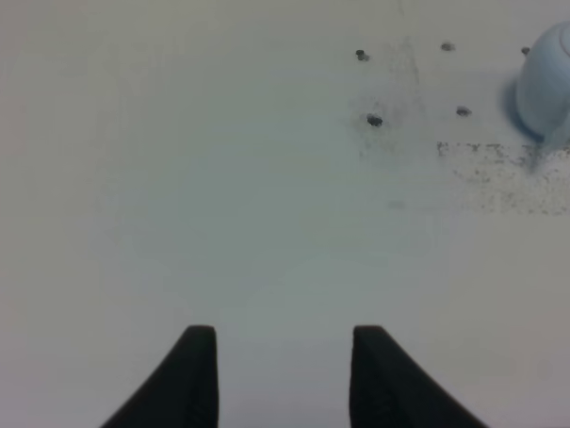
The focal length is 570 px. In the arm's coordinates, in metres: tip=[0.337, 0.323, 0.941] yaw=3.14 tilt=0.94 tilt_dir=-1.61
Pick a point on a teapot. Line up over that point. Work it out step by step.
Teapot: at (547, 87)
Spot straight below the gripper: below the picture
Error right in the picture ≈ 0.194 m
Error up in the picture ≈ 0.231 m
Picture right, in the arm's axes = (cos(yaw), sin(yaw)) = (cos(3.14), sin(3.14)) = (-1.000, 0.002)
Picture up, in the arm's axes = (-sin(yaw), cos(yaw)) = (-0.002, -1.000)
Move = error right × picture right + error up × picture up = 0.194 × (-1.000, 0.002) + 0.231 × (-0.002, -1.000) = (-0.194, -0.231) m
New position = tip + move = (0.337, 0.323) + (-0.194, -0.231) = (0.143, 0.092) m
Length of the move = √((-0.194)² + (-0.231)²) = 0.302 m
Lined up before moving (within 0.02 m)? 0.302 ≥ 0.02, so no
